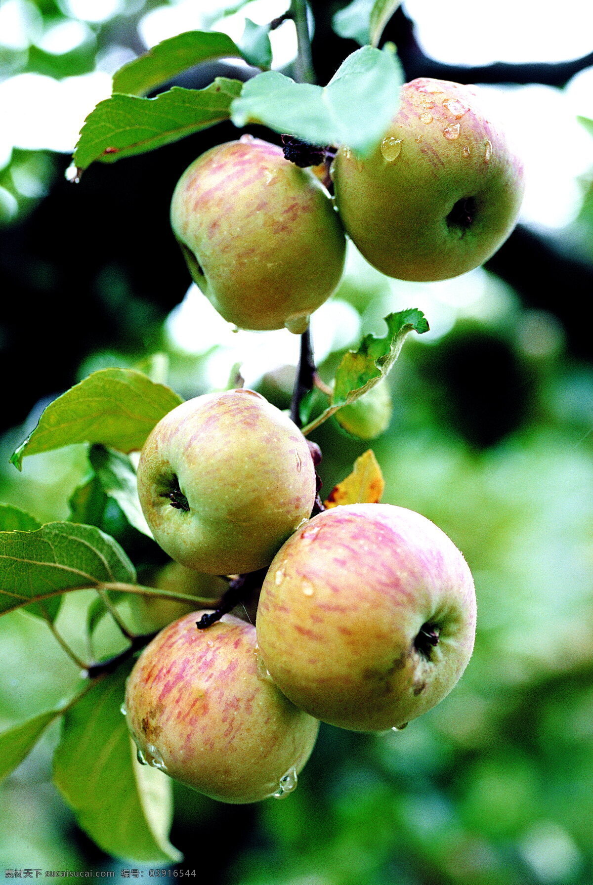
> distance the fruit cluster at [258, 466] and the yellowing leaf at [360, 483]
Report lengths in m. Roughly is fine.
0.06 metres
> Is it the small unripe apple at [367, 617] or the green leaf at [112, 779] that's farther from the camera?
the green leaf
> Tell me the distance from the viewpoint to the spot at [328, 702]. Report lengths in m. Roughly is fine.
0.24 metres
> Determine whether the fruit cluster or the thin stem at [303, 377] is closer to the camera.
the fruit cluster
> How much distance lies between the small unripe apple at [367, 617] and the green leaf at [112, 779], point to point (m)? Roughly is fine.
0.16 metres
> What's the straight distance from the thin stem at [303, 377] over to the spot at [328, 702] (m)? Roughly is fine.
0.11 metres
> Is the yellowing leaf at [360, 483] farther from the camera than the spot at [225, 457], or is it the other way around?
the yellowing leaf at [360, 483]
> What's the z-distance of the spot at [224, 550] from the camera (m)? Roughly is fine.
0.26 metres
